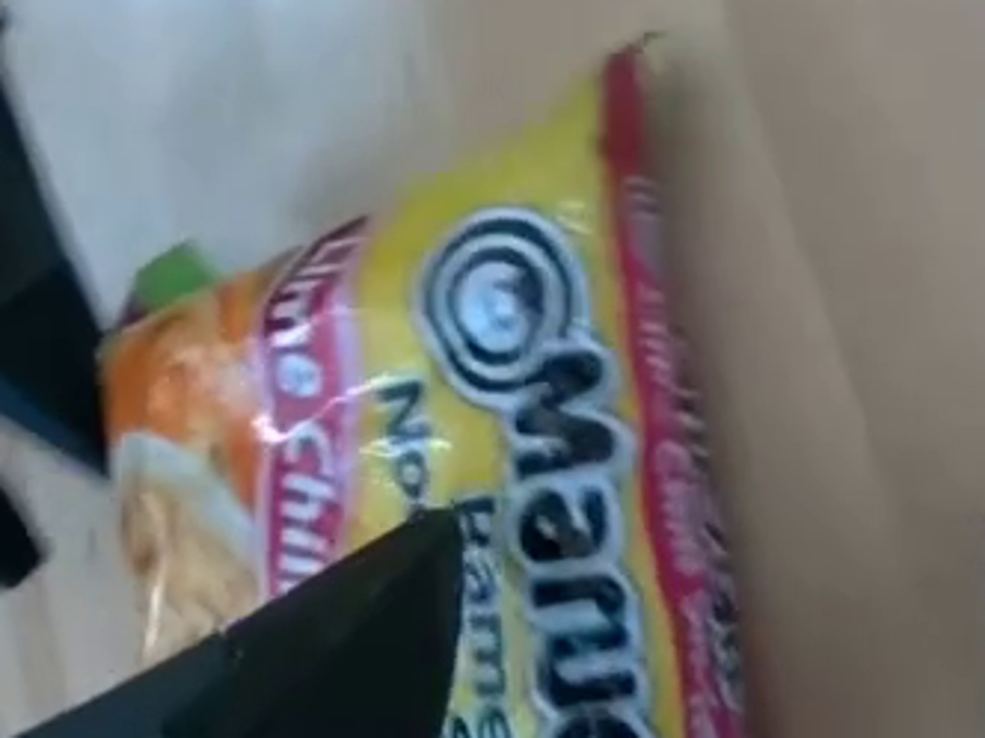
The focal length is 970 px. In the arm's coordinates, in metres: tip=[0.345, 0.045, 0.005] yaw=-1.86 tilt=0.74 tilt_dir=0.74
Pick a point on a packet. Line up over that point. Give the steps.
Packet: at (496, 517)
Spot straight below the gripper: (731, 558)
Error right in the picture: about -0.025 m
Error up in the picture: about 0.003 m
Picture right, in the arm's axes = (cos(yaw), sin(yaw)) = (cos(-1.86), sin(-1.86)) = (-0.285, -0.958)
Picture up, in the arm's axes = (-sin(yaw), cos(yaw)) = (0.958, -0.285)
Move = error right * picture right + error up * picture up = -0.025 * (-0.285, -0.958) + 0.003 * (0.958, -0.285) = (0.010, 0.023) m
Goal = tip + move = (0.345, 0.045) + (0.010, 0.023) = (0.355, 0.068) m
Distance to move = sqrt(0.010^2 + 0.023^2) = 0.025 m
Lined up already (within 0.02 m)? 0.025 >= 0.02, so no
